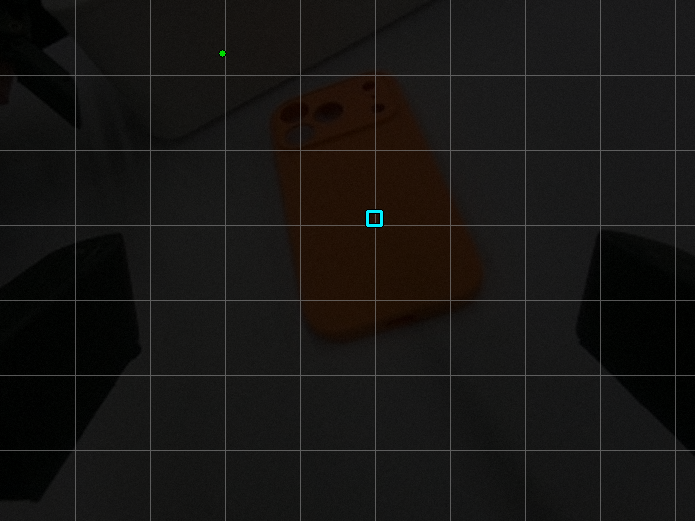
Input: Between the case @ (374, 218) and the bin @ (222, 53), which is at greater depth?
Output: the bin
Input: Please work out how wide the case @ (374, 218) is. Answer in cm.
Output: 7 cm
